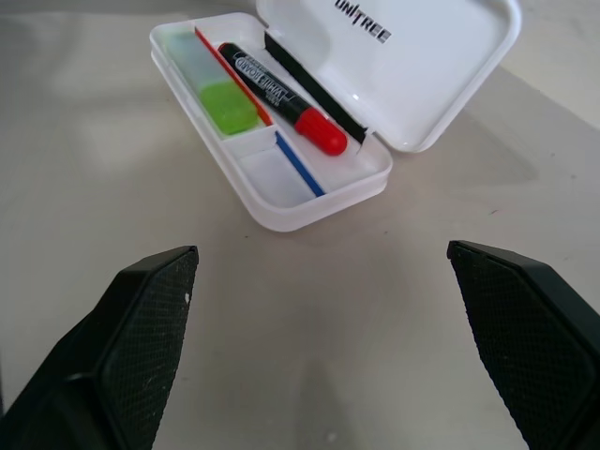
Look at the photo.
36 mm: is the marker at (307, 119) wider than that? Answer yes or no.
No.
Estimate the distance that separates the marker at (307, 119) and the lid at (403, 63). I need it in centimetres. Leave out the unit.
6.1
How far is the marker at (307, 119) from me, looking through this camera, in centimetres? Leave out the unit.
21.8
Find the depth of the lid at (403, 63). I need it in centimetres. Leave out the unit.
20.1
